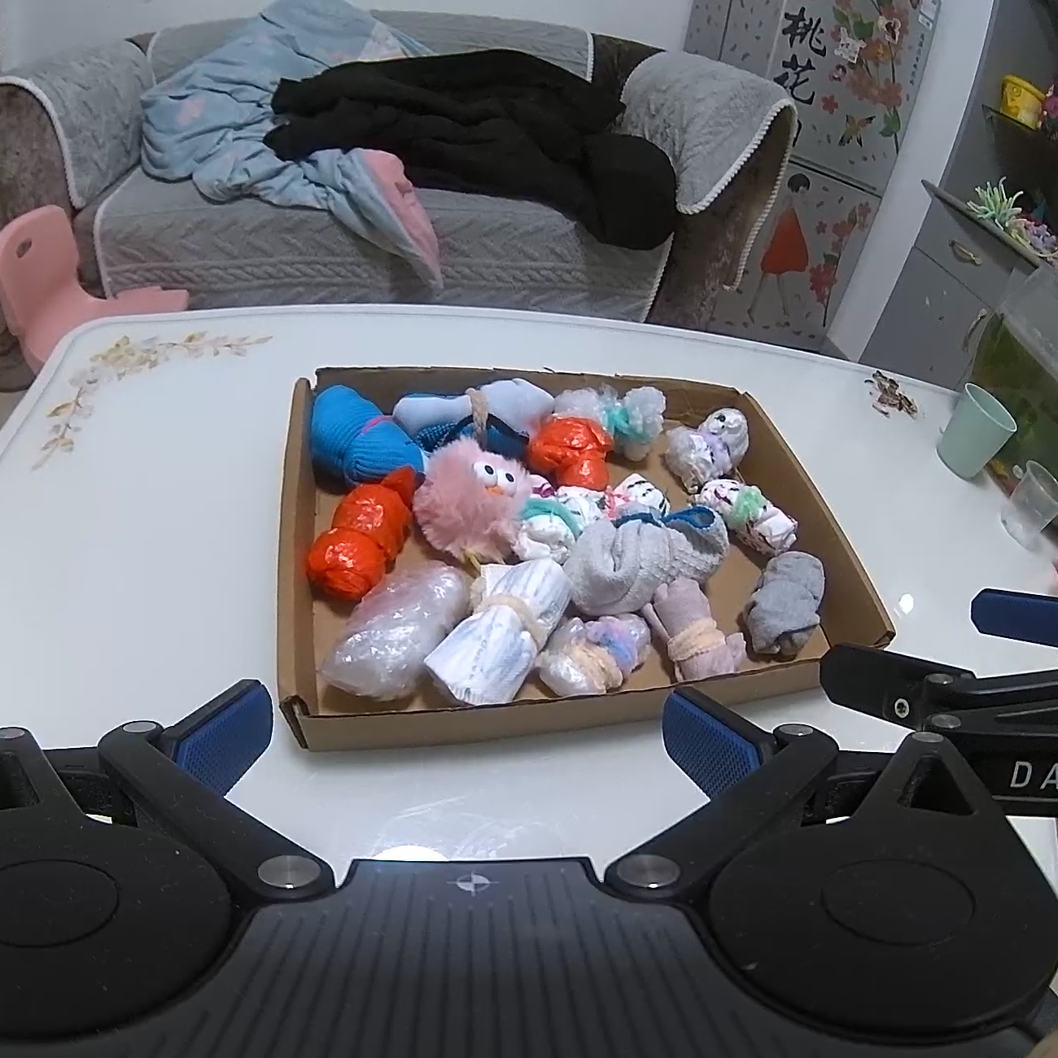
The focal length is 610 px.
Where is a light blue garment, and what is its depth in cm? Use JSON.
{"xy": [209, 119], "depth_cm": 91.1}
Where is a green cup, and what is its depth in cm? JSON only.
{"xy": [977, 427], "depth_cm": 44.8}
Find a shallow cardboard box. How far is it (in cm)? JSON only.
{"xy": [326, 718], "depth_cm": 22.6}
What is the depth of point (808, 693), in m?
0.308
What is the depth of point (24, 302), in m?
0.726
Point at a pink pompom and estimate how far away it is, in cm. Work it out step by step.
Position in the image: (471, 497)
Endpoints: (424, 482), (519, 520)
Size in pixels = sqrt((519 - 424)**2 + (520 - 482)**2) = 102 px
True size ~ 5.3 cm
Distance from the camera = focal length * true size / size in pixels = 610 * 5.3 / 102 = 31.7 cm
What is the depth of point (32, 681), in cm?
25.5
